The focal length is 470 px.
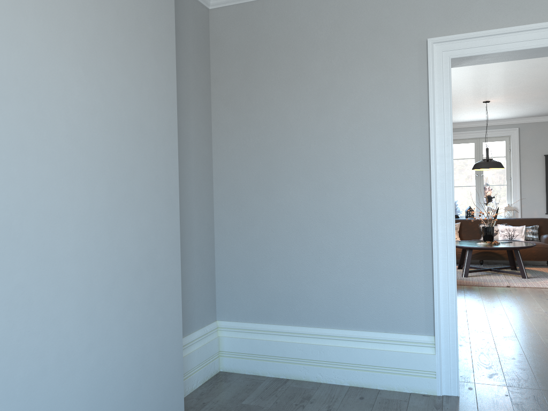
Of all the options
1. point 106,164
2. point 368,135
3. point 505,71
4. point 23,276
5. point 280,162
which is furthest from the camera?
point 505,71

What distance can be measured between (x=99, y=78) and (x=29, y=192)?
605mm

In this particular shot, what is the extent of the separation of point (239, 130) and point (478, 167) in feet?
17.3

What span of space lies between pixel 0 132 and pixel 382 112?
87.7 inches

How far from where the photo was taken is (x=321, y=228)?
3.21 meters

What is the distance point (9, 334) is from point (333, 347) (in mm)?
2094

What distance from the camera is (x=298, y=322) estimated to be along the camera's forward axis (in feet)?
10.8

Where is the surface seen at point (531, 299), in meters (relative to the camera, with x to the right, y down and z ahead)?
(3.02, 1.15, 5.57)

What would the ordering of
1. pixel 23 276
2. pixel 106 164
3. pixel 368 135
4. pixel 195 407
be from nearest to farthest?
pixel 23 276 < pixel 106 164 < pixel 195 407 < pixel 368 135

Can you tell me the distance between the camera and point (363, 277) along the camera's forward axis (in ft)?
10.2

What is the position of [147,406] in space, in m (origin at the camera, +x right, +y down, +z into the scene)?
(-0.60, 0.97, 2.25)

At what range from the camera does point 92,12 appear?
1.96 metres

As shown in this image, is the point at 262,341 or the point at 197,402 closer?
the point at 197,402

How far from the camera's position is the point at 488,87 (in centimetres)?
656

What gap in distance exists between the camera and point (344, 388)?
121 inches

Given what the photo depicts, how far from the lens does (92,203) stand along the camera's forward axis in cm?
194

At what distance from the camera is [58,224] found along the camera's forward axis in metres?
1.77

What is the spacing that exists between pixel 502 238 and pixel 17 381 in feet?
27.9

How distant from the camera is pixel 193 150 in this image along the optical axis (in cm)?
325

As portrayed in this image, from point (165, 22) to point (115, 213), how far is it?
106cm

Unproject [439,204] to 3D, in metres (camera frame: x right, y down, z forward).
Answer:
(1.02, 0.01, 2.93)

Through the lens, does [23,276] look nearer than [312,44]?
Yes

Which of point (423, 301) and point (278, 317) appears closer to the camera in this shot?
point (423, 301)
